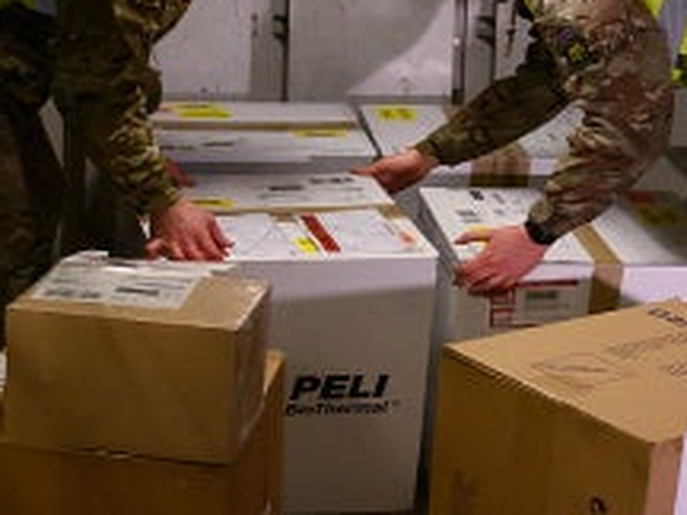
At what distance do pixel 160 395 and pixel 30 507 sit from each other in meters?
0.31

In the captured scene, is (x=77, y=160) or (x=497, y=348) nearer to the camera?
(x=497, y=348)

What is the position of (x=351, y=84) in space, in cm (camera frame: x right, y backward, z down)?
(2, -367, -48)

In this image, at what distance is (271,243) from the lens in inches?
106

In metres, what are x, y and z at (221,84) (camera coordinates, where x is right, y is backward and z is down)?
(-0.34, -3.61, -0.47)

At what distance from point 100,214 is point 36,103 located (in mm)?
714

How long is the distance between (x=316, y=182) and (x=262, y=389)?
0.93 metres

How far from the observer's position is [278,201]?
9.59ft

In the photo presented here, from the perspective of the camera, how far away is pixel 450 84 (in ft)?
12.2

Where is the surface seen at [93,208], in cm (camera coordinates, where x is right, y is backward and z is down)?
(-68, -358, -14)

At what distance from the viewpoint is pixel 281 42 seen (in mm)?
3613

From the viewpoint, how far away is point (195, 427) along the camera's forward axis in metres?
1.99

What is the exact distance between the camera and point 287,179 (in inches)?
121

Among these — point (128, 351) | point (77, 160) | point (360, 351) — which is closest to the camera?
point (128, 351)

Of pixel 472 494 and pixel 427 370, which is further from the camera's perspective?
pixel 427 370

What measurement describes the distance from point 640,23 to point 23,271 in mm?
1381

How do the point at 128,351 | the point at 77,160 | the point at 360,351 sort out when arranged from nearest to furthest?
the point at 128,351 < the point at 360,351 < the point at 77,160

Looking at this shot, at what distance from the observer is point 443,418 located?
226 cm

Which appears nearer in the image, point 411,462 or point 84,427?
point 84,427

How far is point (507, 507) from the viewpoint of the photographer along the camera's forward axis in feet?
7.01

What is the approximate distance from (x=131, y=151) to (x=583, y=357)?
98 centimetres

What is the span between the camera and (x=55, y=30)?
2.73 m

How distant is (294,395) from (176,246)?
0.42m
